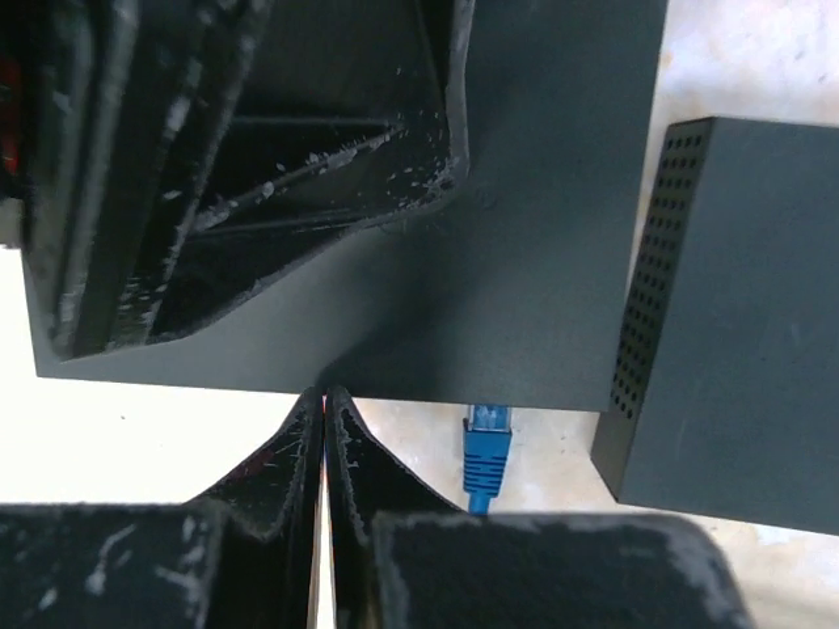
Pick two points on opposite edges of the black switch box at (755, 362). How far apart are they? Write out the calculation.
Actual size ≈ 9.9 cm
Opposite edges: (742, 518), (776, 123)
Size in pixels = √((776 − 742)² + (518 − 123)²) = 396 px
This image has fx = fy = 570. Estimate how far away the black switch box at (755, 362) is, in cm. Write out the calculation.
Depth = focal length × actual size ÷ size in pixels = 570 × 9.9 ÷ 396 = 14.2 cm
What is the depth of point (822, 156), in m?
0.125
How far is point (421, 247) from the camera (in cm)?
14.0
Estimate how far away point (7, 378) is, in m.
0.192
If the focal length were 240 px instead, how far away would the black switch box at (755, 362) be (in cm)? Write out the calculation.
Depth = focal length × actual size ÷ size in pixels = 240 × 9.9 ÷ 396 = 6.0 cm
